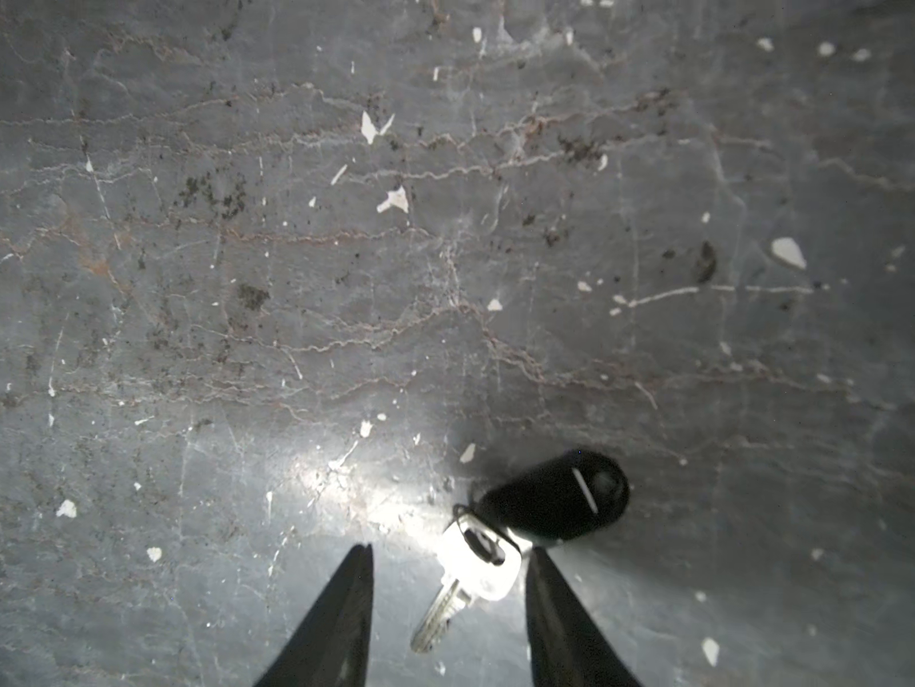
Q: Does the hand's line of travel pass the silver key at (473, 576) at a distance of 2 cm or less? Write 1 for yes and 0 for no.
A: 0
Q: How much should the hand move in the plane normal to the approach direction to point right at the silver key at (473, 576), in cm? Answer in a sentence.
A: The alignment correction needed for the silver key at (473, 576) in the tool frame is 1.0 cm right and 3.2 cm down.
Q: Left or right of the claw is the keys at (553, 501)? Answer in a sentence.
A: With respect to the fingers, the keys at (553, 501) is located on the right.
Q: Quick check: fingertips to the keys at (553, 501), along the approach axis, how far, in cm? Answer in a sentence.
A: Moving straight along its axis, the tool tip reaches the level of the keys at (553, 501) after 2.3 cm.
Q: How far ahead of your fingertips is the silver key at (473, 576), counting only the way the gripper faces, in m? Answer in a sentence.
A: The approach depth from the fingertips to the silver key at (473, 576) is about 0.018 m.
